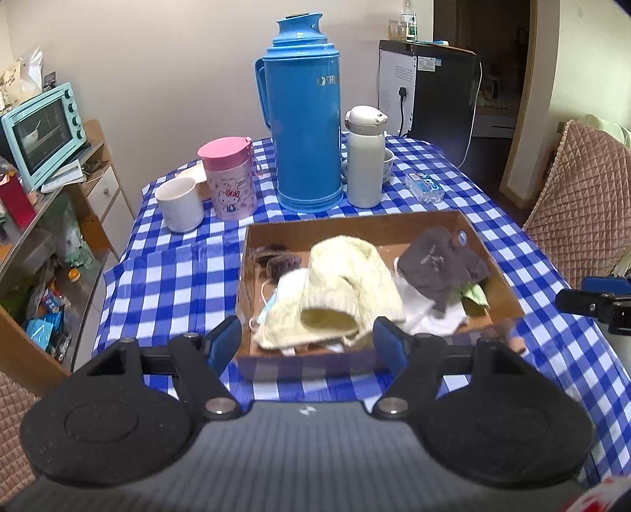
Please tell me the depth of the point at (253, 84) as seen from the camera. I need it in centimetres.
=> 101.5 cm from the camera.
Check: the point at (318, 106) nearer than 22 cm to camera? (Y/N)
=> N
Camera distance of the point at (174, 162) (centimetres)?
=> The point at (174, 162) sits about 115.4 cm away.
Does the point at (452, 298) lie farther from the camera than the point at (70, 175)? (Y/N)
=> N
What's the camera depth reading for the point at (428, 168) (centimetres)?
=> Close to 66.6 cm.
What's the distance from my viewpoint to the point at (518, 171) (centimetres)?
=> I'd estimate 171.2 cm.
